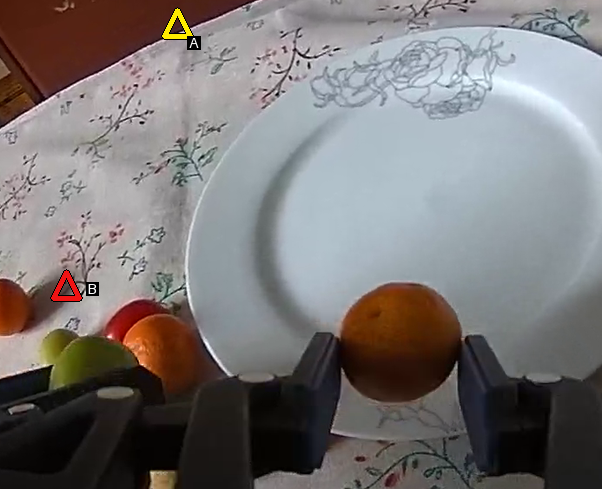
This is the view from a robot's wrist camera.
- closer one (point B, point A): Point B.
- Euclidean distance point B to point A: 0.187 m.
